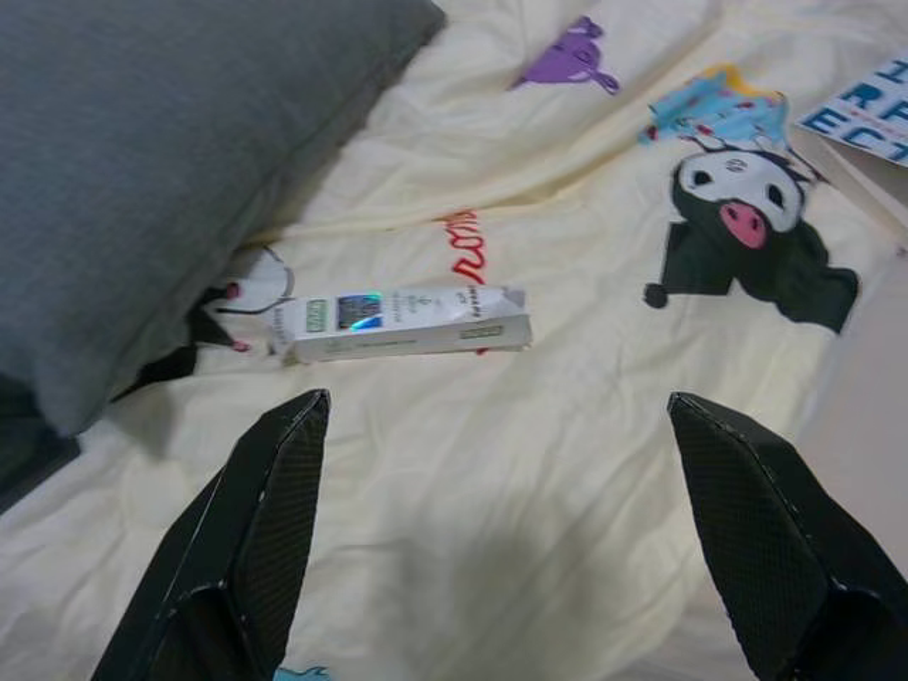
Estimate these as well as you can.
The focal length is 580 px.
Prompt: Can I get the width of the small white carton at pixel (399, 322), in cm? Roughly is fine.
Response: 4

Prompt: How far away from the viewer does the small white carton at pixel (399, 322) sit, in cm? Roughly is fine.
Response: 31

